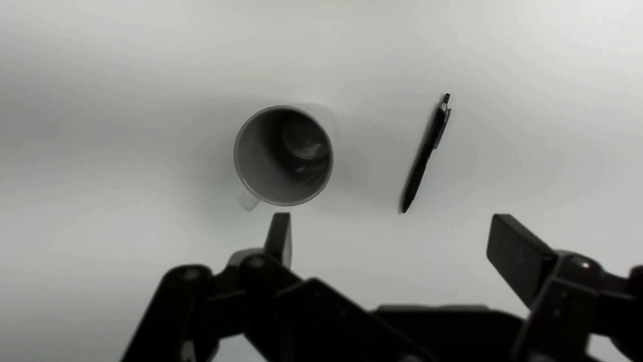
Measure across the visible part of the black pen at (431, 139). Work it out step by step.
Real size ≈ 14.0 cm
Edge pixels: (402, 212), (449, 96)
Apparent size = √((449 - 402)² + (212 - 96)²) = 125 px
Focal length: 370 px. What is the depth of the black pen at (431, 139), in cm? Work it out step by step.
Depth = focal length · real size / apparent size = 370 · 14.0 / 125 = 41.4 cm
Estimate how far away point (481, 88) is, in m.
0.39
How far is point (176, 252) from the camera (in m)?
0.49
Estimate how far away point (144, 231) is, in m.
0.49
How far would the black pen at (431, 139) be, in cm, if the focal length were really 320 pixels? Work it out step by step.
Depth = focal length · real size / apparent size = 320 · 14.0 / 125 = 35.8 cm
